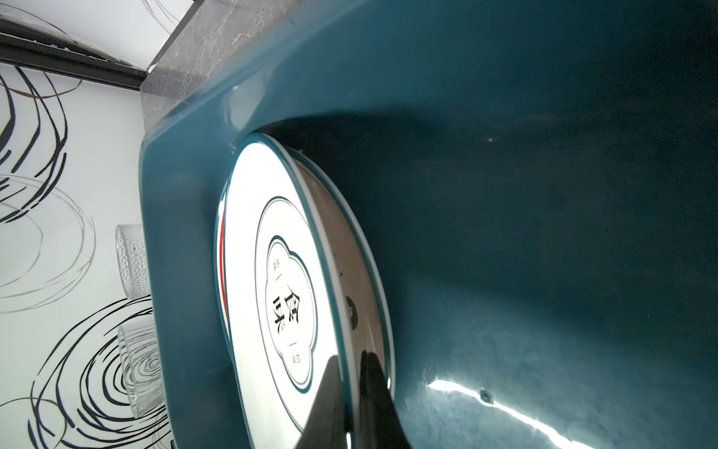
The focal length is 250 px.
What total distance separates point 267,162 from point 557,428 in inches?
6.48

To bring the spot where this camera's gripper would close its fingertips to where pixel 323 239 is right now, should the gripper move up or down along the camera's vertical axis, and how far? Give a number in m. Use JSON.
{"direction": "up", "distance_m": 0.045}

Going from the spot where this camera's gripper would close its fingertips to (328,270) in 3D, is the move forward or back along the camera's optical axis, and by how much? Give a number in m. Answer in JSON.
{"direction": "back", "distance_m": 0.017}

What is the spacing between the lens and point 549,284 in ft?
0.29

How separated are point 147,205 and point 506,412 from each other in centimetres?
26.5

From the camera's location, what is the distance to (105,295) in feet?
1.58

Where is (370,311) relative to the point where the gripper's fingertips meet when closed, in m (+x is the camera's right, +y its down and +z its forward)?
(0.009, -0.018, 0.004)

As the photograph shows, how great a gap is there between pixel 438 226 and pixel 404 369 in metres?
0.08

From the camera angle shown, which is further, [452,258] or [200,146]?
[200,146]

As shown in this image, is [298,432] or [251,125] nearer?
[251,125]

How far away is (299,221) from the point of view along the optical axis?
138mm

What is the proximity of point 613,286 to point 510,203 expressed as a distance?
38 millimetres

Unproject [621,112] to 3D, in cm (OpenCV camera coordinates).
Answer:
(7.8, -3.0, 7.2)

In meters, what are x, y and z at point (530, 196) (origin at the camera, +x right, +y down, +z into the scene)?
(0.065, -0.009, 0.090)

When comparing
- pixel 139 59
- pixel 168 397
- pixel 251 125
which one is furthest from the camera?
pixel 139 59

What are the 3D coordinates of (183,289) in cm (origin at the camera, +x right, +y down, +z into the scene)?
(-15.2, 5.6, 22.8)

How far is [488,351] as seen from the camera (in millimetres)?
106

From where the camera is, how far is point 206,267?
23.8 cm

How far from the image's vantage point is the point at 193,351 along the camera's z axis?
0.23 meters

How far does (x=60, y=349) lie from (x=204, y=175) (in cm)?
52.3

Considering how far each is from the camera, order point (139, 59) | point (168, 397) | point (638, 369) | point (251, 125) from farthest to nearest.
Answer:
point (139, 59), point (168, 397), point (251, 125), point (638, 369)

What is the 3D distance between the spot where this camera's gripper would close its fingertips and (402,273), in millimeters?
51

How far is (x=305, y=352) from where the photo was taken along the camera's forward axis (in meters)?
0.15

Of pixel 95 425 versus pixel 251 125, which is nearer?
pixel 251 125

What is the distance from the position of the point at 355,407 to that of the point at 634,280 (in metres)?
0.09

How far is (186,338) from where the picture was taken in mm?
229

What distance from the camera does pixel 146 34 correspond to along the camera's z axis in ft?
1.28
